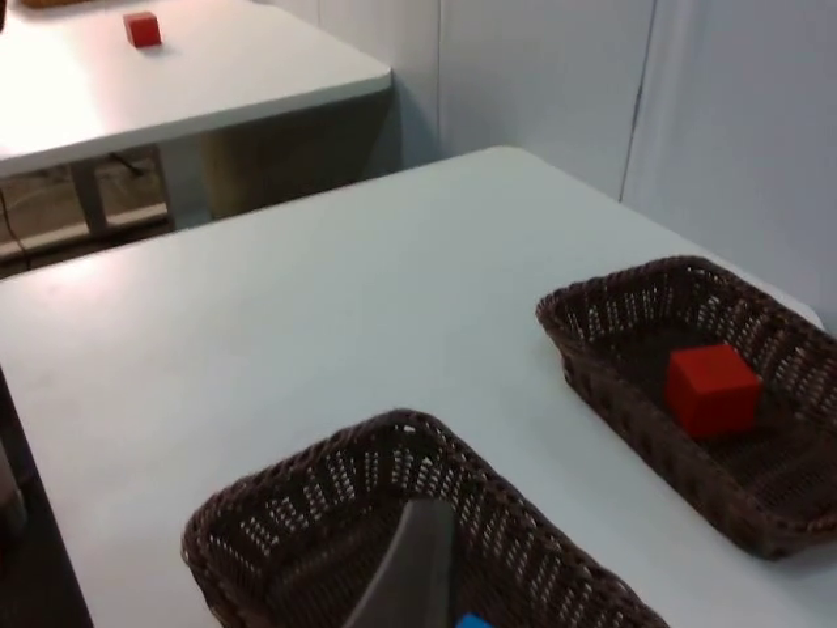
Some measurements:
width (the red cube at (713, 391)):
0.071 meters.
range to the red cube at (713, 391):
0.584 meters.
